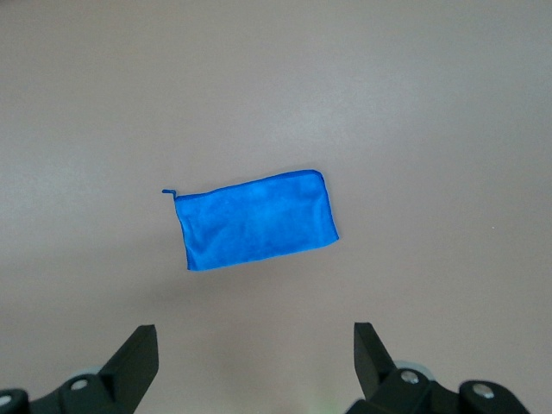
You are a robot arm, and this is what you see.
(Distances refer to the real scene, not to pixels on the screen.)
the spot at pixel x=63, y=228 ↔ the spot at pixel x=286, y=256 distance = 44 cm
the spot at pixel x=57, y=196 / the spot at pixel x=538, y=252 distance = 92 cm
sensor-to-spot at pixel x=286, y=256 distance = 64 cm
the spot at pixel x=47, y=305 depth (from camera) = 66 cm
